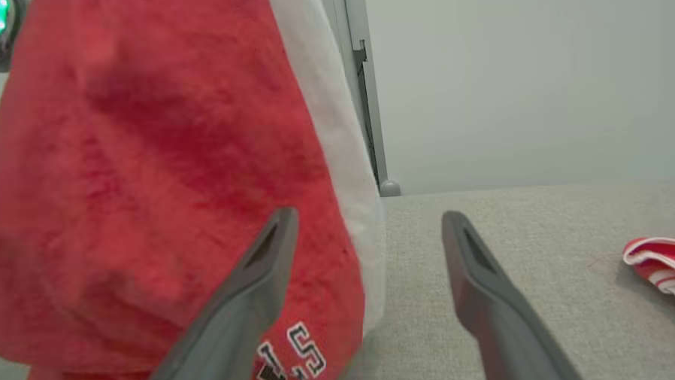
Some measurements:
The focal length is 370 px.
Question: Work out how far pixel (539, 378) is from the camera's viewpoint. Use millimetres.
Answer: about 57 mm

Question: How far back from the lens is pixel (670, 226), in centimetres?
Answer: about 27.7 cm

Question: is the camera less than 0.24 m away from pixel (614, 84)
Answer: no

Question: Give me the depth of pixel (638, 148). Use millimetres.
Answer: about 575 mm

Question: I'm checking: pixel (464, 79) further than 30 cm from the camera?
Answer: yes

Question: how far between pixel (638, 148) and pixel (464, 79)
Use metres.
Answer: about 0.325 m

